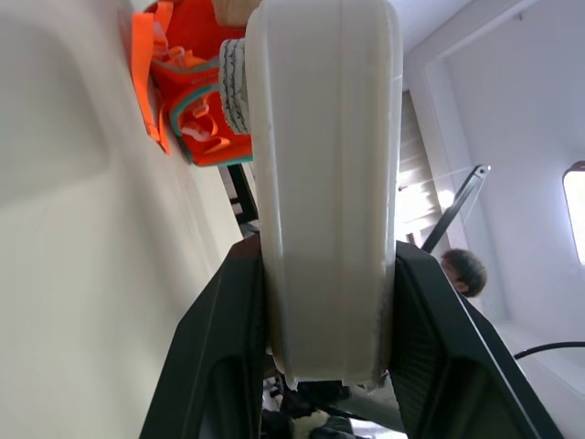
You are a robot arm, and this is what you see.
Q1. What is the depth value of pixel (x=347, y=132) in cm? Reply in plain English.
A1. Close to 6.9 centimeters.

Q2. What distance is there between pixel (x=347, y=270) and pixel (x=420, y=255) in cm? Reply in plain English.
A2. My estimate is 1.7 centimeters.

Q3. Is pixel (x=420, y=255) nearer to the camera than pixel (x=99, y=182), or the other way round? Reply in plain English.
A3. Pixel (x=420, y=255) is closer.

